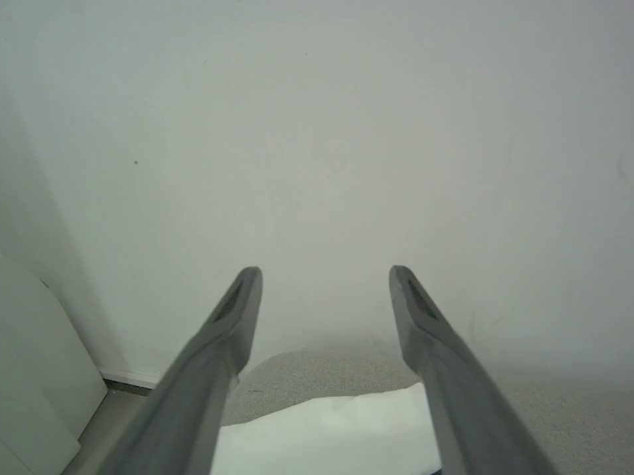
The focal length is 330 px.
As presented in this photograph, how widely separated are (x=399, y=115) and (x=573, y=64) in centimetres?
18.5

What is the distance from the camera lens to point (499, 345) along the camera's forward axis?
1.602 ft

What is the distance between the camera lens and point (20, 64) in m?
0.490

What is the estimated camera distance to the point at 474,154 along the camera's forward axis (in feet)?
1.240

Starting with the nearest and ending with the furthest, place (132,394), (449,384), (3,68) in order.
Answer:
(449,384) < (3,68) < (132,394)

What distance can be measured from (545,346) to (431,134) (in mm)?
364

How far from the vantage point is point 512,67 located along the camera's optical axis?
0.328m

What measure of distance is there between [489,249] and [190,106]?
450 millimetres

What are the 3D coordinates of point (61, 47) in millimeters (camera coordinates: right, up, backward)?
(-362, 270, -460)

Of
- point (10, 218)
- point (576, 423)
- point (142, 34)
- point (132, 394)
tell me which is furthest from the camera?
point (132, 394)

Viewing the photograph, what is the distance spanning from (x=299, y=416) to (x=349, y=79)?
36.9 cm

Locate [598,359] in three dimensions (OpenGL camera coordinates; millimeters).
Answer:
(419, -183, -453)

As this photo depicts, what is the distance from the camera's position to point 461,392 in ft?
0.206

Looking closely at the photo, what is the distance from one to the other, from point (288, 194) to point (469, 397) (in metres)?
0.425

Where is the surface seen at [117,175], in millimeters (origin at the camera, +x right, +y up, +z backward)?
(-320, 100, -535)

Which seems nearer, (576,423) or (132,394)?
(576,423)

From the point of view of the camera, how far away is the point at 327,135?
1.367 feet

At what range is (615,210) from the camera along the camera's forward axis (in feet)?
1.179

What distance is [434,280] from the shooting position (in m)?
0.469

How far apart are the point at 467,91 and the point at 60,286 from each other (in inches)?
33.14

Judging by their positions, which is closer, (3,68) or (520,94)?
(520,94)

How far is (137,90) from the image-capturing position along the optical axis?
460 millimetres

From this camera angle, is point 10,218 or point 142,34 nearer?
point 142,34
